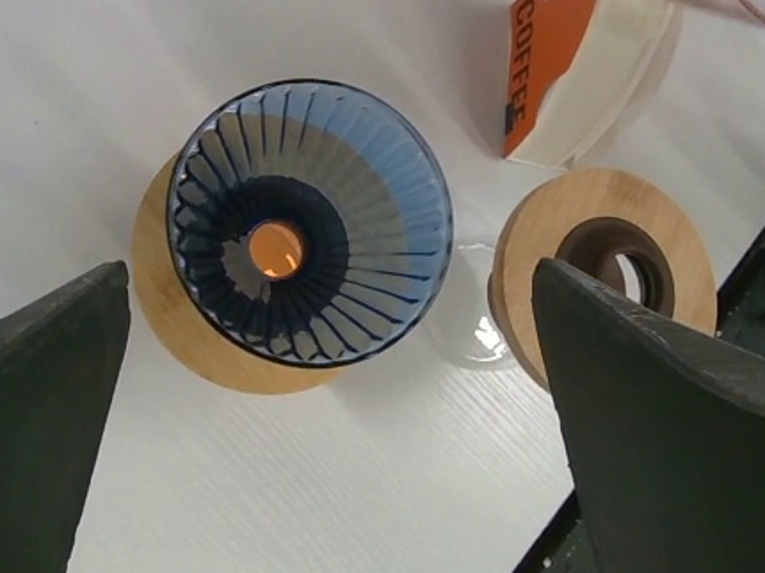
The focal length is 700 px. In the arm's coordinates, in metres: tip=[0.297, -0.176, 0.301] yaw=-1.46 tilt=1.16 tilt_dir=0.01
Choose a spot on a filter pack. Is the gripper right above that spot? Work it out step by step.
Filter pack: pixel (541, 64)
Where the gripper would land: (222, 348)
Gap right in the image ≈ 0.203 m
Gap up in the image ≈ 0.187 m
Image right, in the arm's axes = (cos(yaw), sin(yaw)) = (cos(-1.46), sin(-1.46)) = (0.111, -0.994)
Image up, in the arm's axes = (-sin(yaw), cos(yaw)) = (0.994, 0.111)
Move = gap right × image right + gap up × image up = 0.203 × (0.111, -0.994) + 0.187 × (0.994, 0.111) = (0.208, -0.181) m
Goal = tip + move = (0.297, -0.176) + (0.208, -0.181) = (0.505, -0.357) m
Distance to move = √(0.208² + (-0.181)²) = 0.276 m
Lined up (within 0.02 m)? 0.276 ≥ 0.02, so no
